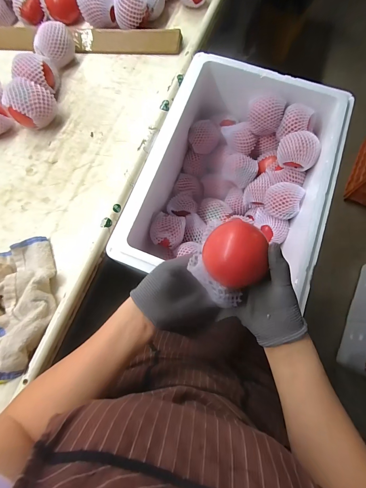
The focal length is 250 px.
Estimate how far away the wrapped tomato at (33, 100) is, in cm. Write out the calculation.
Opposite edges: (3, 90), (55, 117)
True size ≈ 12.5 cm
Size in pixels = sqrt((55 - 3)^2 + (117 - 90)^2) = 59 px
Distance from the camera = focal length * true size / size in pixels = 250 * 12.5 / 59 = 53.0 cm
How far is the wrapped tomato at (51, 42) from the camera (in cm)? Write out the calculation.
Opposite edges: (58, 21), (58, 69)
True size ≈ 11.2 cm
Size in pixels = 69 - 21 = 48 px
Distance from the camera = focal length * true size / size in pixels = 250 * 11.2 / 48 = 58.3 cm
